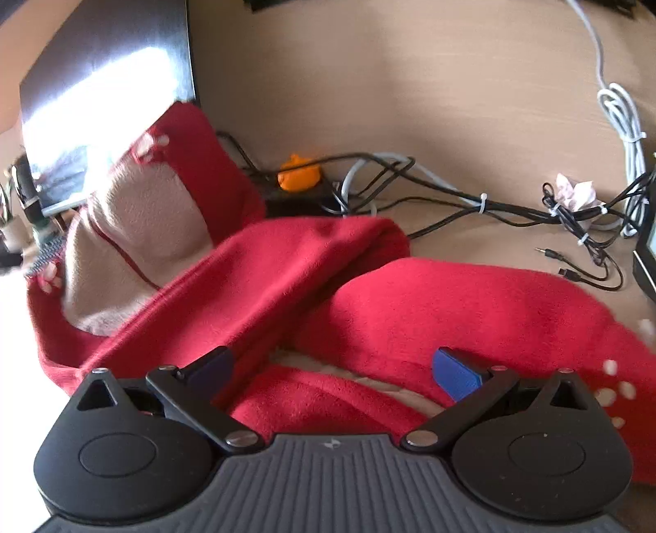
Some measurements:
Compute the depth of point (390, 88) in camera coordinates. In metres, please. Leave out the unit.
0.297
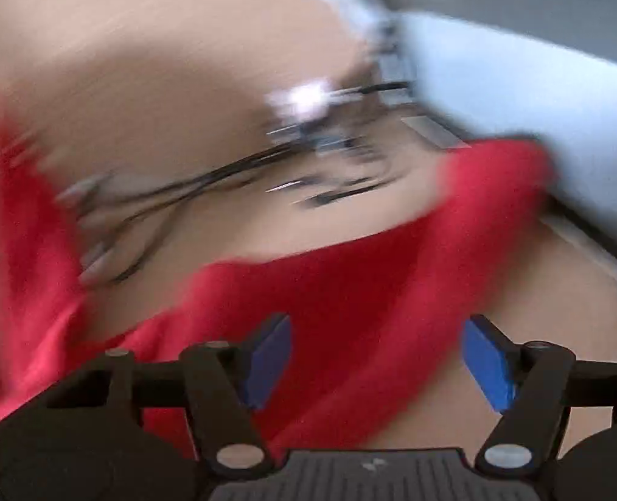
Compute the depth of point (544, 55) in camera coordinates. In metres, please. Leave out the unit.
0.160
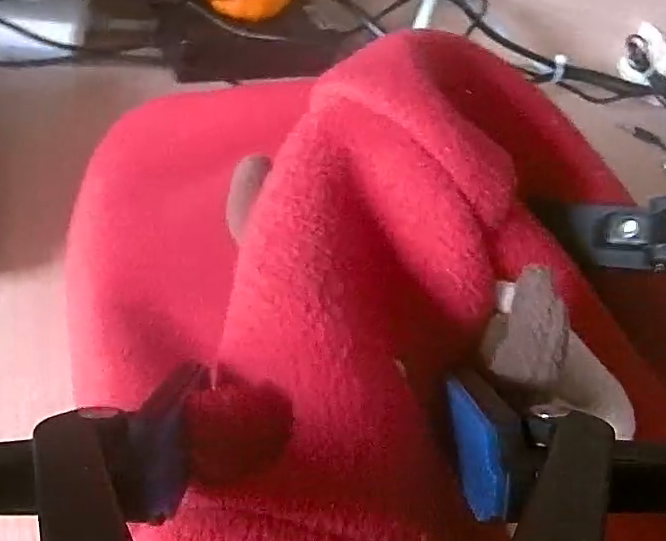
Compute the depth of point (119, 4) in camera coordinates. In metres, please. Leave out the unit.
0.445
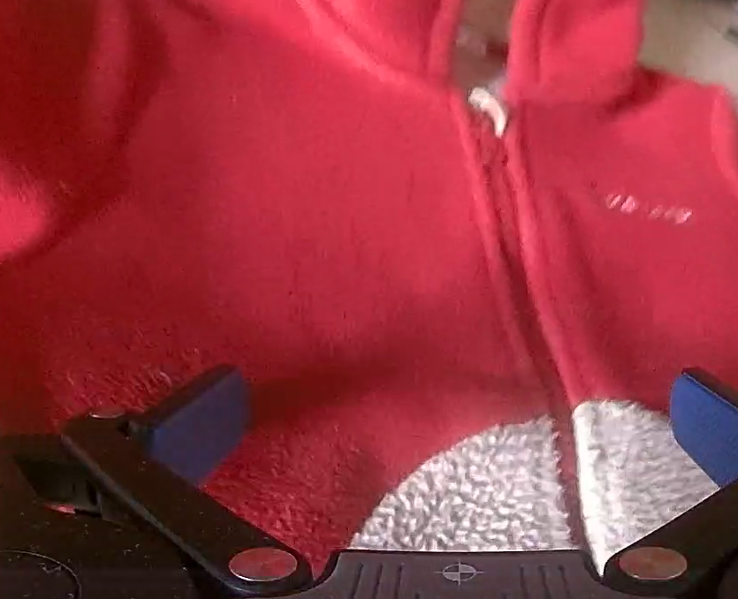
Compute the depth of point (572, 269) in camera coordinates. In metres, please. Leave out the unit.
0.222
